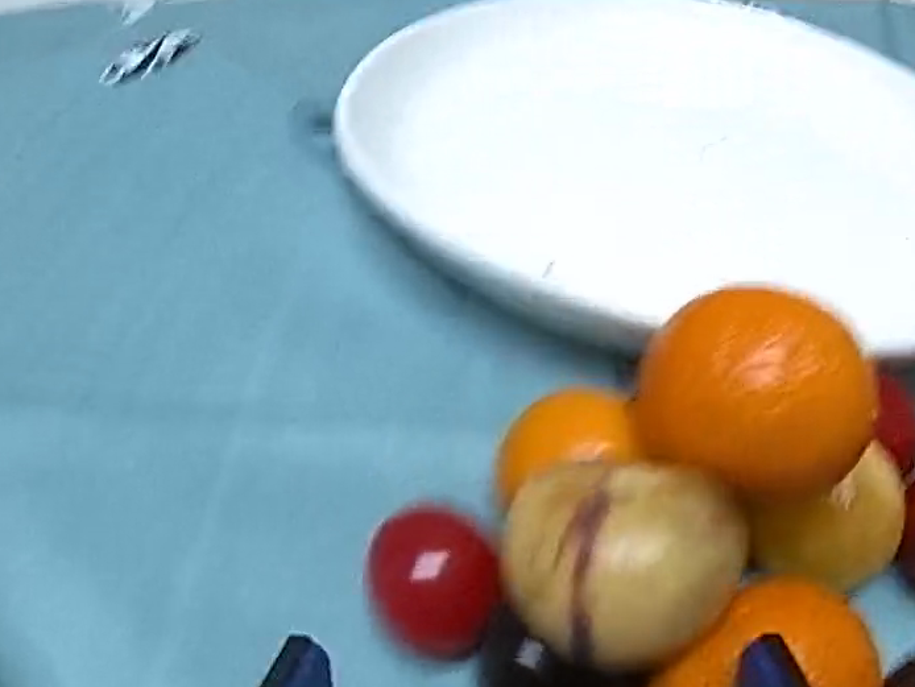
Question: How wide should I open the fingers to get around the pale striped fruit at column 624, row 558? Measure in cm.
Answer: Around 3.9 cm, I'd say.

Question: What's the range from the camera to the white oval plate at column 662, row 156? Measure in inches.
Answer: About 11.5 in.

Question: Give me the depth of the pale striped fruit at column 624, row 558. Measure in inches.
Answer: Looks like 4.6 in.

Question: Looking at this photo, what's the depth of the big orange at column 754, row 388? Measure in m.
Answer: 0.133 m, roughly.

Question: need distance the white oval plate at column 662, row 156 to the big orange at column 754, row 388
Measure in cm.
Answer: Straight line: 18.8 cm.

